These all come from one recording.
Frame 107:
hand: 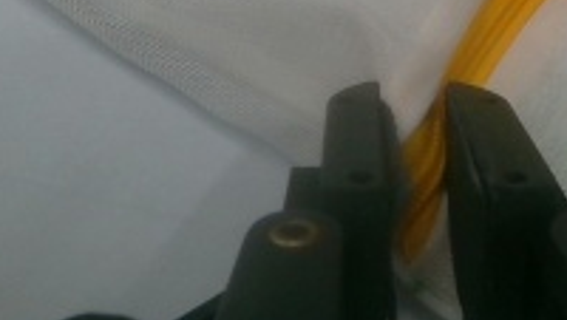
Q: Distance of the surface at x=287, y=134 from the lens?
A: Somewhere near 102 mm.
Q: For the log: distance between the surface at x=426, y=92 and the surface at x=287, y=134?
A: roughly 25 mm
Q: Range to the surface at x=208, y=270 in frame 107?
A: Estimated at 97 mm.
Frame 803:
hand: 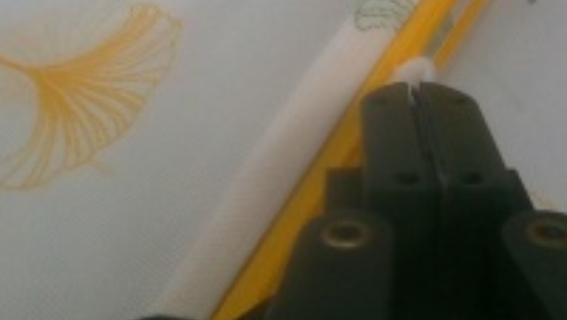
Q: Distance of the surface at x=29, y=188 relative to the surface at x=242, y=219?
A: approx 49 mm
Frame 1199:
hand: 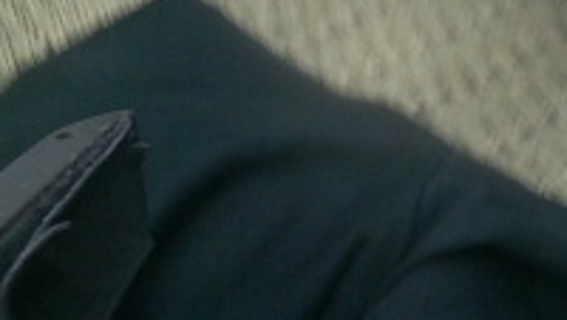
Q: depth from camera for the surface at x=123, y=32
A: It's roughly 236 mm from the lens.
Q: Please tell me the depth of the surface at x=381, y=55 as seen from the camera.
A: 230 mm, roughly.
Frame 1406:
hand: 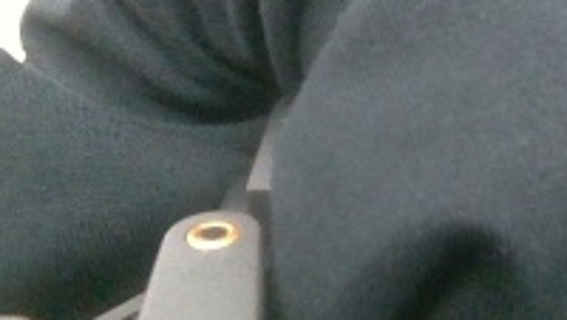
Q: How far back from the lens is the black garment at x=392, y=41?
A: About 67 mm from the camera.
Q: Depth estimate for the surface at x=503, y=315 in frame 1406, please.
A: I'd say 61 mm.
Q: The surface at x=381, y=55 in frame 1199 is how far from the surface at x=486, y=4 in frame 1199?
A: It's about 49 mm.
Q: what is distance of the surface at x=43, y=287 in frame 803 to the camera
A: Approximately 131 mm.
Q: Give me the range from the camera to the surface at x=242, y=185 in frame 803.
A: About 134 mm.
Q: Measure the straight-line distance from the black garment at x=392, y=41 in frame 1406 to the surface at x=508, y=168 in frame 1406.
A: Just about 19 mm.
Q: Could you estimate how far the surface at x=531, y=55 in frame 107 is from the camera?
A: 109 mm.
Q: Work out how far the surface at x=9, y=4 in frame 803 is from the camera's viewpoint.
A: It's about 161 mm away.
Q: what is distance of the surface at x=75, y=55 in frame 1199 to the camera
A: It's roughly 234 mm from the lens.
